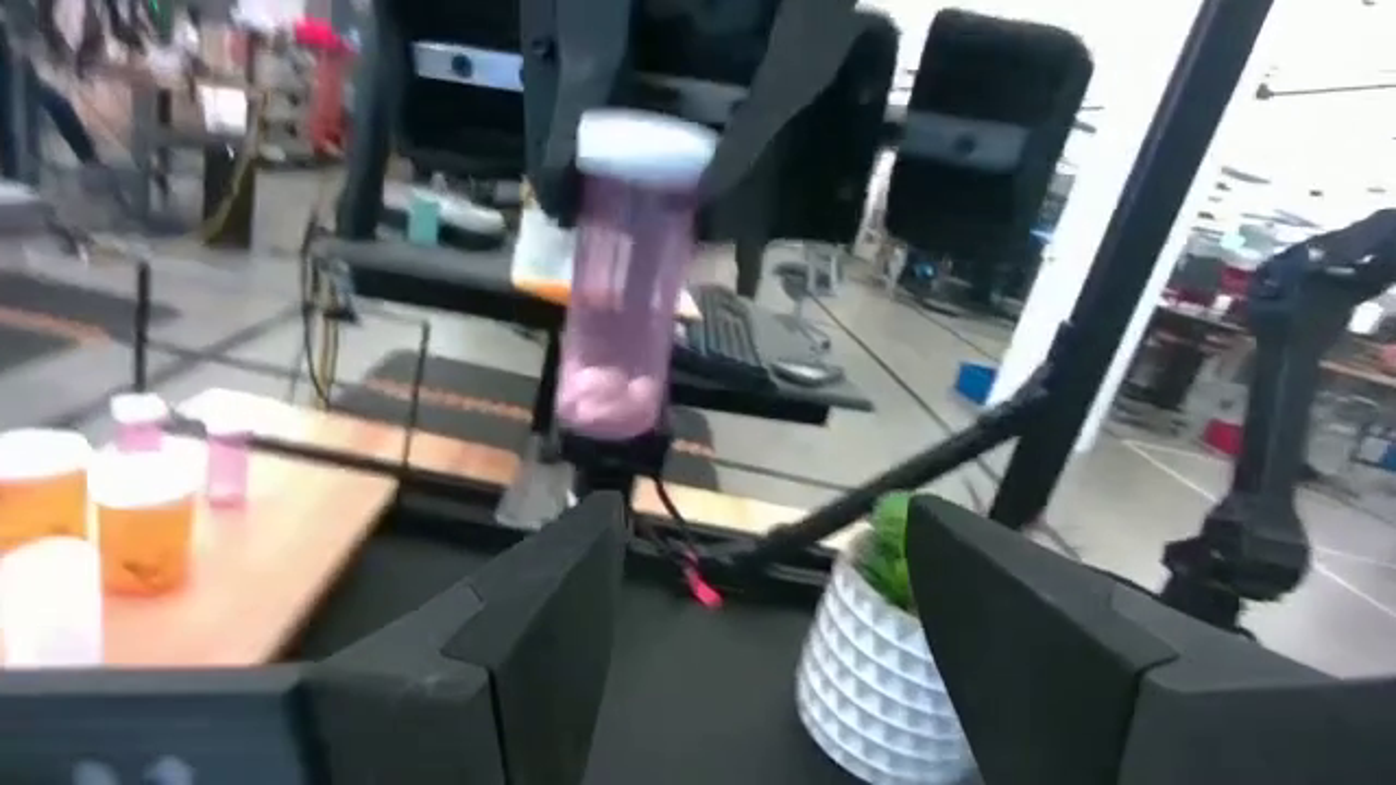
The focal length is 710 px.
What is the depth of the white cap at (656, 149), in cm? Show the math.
True span ≈ 2.4 cm
Opposite edges: (579, 137), (710, 159)
Span in the image = √((710 − 579)² + (159 − 137)²) = 133 px
Depth = focal length × true span ÷ span in the image = 710 × 2.4 ÷ 133 = 12.8 cm
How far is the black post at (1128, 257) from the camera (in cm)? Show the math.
True span ≈ 4.0 cm
Opposite edges: (1103, 247), (1151, 268)
Span in the image = √((1151 − 1103)² + (268 − 247)²) = 52 px
Depth = focal length × true span ÷ span in the image = 710 × 4.0 ÷ 52 = 54.6 cm
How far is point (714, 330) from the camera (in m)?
1.10
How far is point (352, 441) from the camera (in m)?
0.68
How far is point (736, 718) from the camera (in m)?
0.48
